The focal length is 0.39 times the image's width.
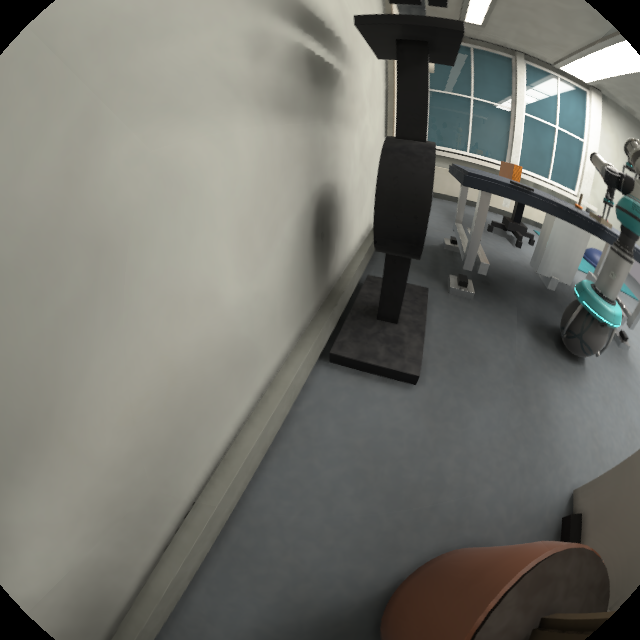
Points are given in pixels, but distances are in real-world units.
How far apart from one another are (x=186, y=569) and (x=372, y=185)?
2.166 m

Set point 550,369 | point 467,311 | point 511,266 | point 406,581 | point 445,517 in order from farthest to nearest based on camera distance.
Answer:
point 511,266, point 467,311, point 550,369, point 445,517, point 406,581

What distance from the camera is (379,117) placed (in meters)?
1.385

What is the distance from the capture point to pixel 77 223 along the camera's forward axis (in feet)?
0.591

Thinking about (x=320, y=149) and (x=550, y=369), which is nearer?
(x=320, y=149)

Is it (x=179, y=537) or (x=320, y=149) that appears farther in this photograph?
(x=320, y=149)

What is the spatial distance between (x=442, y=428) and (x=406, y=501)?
0.292 m

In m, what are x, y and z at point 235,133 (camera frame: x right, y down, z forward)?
(-0.164, -0.362, 0.372)

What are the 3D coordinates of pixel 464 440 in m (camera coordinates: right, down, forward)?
(0.502, 0.419, 0.700)

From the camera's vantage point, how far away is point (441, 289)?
140.2cm

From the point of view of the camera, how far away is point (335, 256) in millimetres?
1160

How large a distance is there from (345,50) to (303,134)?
63.0 cm

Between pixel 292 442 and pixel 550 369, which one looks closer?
pixel 292 442

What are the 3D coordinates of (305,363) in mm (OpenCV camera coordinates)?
(-52, 155, 883)

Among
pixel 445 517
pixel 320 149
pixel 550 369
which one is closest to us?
pixel 445 517

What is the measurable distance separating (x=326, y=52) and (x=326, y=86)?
150 mm

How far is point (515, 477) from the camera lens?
1.807 ft

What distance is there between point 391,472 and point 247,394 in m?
0.499

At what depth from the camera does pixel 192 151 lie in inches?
12.02

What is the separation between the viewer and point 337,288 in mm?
1197

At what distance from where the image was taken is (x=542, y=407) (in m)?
0.732

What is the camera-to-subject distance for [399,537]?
1.600ft

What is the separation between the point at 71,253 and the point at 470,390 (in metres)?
1.179
